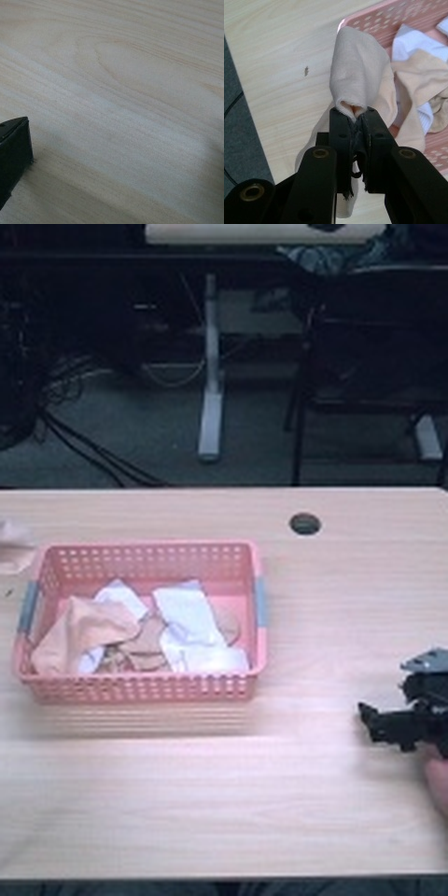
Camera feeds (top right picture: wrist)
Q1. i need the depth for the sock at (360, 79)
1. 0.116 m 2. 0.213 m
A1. 1.

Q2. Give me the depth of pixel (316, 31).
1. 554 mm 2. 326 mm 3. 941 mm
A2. 2.

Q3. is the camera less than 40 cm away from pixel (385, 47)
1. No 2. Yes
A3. 2.

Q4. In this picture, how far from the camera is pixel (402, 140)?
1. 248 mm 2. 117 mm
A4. 1.

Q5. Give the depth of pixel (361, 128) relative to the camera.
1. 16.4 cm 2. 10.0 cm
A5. 2.

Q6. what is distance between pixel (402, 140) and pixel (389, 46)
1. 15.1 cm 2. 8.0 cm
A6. 1.

